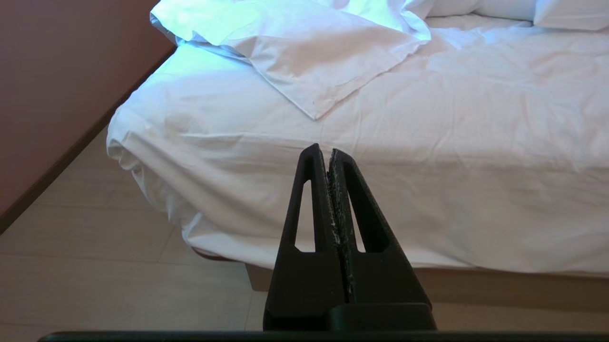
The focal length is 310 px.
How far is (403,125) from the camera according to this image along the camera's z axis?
442mm

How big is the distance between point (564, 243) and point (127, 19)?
6.401 ft

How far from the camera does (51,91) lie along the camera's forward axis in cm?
117.3

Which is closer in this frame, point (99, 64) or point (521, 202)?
point (521, 202)

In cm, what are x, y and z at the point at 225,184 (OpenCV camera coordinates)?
(-12.7, 1.8, 49.2)

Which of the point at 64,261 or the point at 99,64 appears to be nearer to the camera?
the point at 64,261

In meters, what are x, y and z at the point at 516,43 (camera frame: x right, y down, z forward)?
(0.436, -0.267, 0.626)

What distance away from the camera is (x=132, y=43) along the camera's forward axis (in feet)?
5.333

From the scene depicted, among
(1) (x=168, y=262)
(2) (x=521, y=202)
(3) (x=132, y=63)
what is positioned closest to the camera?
(2) (x=521, y=202)

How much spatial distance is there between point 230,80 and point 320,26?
188mm

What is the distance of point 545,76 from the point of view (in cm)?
50.8

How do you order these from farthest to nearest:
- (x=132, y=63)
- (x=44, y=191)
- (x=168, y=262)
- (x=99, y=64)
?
(x=132, y=63)
(x=99, y=64)
(x=44, y=191)
(x=168, y=262)

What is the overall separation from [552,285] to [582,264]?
0.881 feet

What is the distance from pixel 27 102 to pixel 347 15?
117.3cm

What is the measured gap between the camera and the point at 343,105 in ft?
1.526

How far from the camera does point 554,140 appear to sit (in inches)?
16.39

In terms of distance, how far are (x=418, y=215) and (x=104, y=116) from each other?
152.8 centimetres

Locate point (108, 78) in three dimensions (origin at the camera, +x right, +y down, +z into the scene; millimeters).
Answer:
(-937, -455, 1461)

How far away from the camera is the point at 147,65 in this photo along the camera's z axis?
69.56 inches

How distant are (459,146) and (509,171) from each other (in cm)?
7.9

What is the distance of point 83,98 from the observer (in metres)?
1.324

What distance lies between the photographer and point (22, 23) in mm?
1063

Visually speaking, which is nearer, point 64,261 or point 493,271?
point 493,271
